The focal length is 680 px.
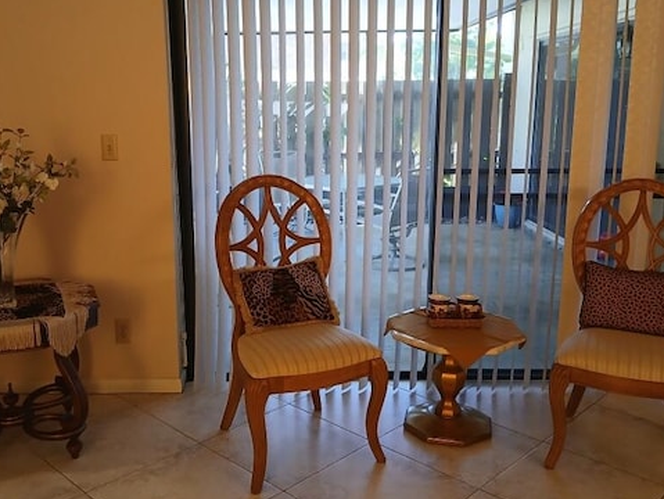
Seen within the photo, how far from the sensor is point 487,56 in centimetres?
290

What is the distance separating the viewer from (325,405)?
306cm

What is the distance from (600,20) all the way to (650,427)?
5.69 feet

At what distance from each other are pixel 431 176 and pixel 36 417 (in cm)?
191

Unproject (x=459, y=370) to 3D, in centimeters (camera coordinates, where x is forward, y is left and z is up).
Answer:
(277, -52, -49)

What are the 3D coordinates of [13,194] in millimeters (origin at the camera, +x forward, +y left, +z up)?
(2477, 1170, 201)

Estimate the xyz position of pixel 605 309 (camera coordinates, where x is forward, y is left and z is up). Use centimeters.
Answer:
(270, -108, -24)

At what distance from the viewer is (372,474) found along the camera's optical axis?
2.49 metres

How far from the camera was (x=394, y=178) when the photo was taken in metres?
3.03

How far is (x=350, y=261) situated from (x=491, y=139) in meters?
0.83

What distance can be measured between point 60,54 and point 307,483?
2.00 meters

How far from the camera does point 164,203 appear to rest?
2.98m

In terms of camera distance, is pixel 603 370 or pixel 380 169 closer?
pixel 603 370

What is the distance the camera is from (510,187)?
9.96 ft

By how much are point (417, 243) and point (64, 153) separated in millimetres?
1602

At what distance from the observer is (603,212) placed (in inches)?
122

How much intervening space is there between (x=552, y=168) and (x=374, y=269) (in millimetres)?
918

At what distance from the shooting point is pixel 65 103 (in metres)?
2.87

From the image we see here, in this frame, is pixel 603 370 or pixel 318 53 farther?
pixel 318 53

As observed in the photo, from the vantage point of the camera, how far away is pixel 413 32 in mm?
2881

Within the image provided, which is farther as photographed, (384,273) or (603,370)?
(384,273)
